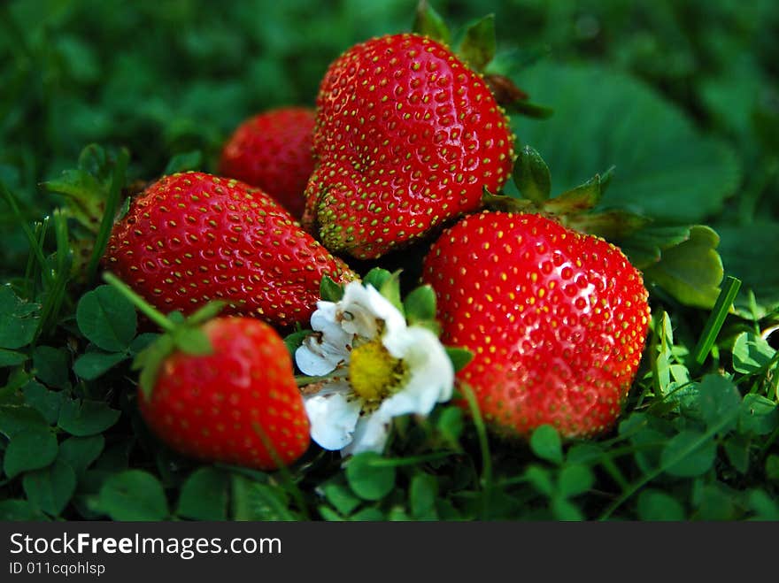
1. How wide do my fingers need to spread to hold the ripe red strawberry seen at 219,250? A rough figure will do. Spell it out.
Two centimetres.
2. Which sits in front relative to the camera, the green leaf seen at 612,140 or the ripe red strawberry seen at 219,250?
The ripe red strawberry.
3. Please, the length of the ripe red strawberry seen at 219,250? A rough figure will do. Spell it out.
Four centimetres.
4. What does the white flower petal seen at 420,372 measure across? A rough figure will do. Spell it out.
One centimetre.
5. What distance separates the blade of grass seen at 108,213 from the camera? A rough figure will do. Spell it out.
Nineteen centimetres.
